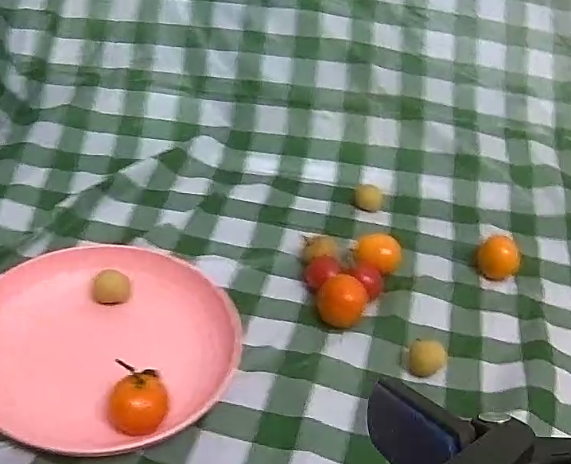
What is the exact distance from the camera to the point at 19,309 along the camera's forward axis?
37.1cm

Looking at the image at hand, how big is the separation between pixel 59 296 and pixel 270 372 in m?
0.158

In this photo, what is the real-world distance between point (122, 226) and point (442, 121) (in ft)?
1.061

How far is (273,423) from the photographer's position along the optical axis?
311 mm

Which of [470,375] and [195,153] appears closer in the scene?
[470,375]

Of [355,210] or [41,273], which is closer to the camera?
[41,273]

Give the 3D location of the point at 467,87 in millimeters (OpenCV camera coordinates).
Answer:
(188, -146, 574)

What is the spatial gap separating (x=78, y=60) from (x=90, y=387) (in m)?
0.402

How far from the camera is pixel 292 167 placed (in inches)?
22.32

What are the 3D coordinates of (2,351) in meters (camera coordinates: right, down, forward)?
(-0.173, 0.075, 0.333)

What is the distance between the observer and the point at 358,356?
36.5 cm

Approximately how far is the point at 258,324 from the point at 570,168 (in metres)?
0.364

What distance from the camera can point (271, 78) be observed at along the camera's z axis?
59.8 centimetres

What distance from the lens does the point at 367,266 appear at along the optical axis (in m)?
0.419

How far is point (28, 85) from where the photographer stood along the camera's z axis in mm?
572

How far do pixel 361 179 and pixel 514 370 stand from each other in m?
0.252

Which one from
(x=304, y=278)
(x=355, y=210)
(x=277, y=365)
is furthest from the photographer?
(x=355, y=210)

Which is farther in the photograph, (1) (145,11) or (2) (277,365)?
(1) (145,11)

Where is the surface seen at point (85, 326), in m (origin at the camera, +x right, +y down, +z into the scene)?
(-0.127, 0.061, 0.363)

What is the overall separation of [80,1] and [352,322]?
466 mm

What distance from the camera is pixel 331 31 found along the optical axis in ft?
1.950

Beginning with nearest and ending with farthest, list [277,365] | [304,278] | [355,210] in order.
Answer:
[277,365] < [304,278] < [355,210]

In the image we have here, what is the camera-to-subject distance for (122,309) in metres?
0.382
